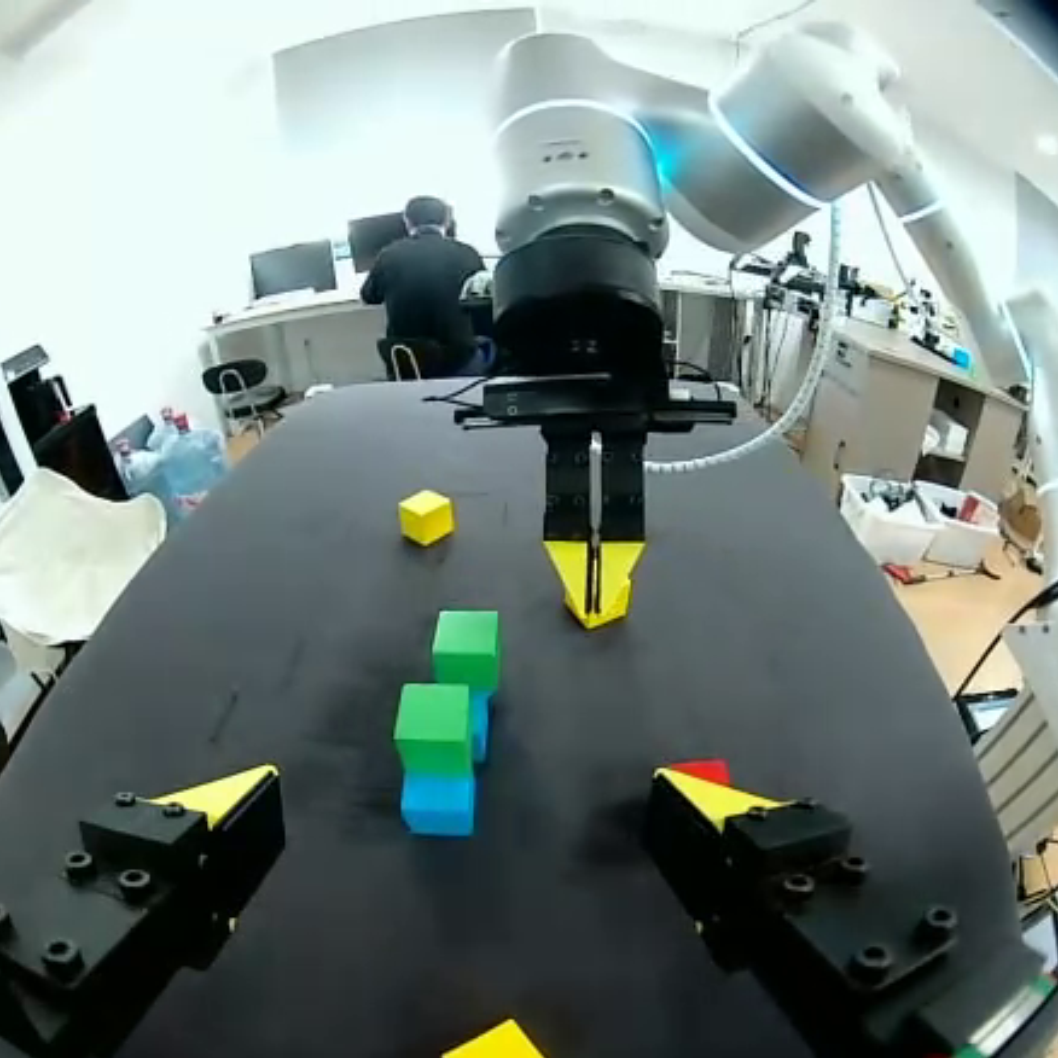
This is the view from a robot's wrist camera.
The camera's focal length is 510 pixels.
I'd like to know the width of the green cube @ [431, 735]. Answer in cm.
3.2 cm
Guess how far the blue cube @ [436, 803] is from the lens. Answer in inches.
8.3 in
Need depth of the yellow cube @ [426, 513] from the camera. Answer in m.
0.394 m
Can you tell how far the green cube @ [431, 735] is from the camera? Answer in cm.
20.6 cm
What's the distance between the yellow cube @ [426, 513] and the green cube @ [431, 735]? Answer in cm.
22.4 cm
